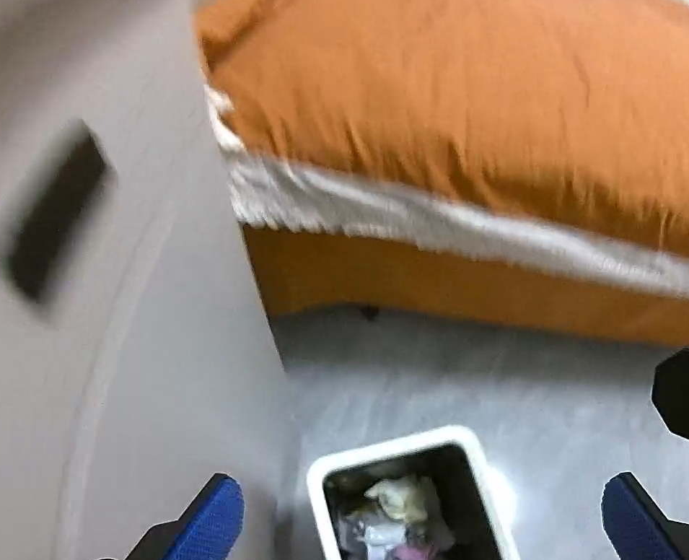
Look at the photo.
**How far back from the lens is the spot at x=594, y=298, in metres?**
0.634 metres

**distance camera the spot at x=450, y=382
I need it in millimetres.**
861 millimetres

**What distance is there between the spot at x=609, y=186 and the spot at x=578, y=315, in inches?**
11.6 inches

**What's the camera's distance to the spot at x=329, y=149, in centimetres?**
49.7 centimetres

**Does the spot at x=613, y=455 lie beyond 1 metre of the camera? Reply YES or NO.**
NO

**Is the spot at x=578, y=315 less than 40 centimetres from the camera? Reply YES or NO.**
NO

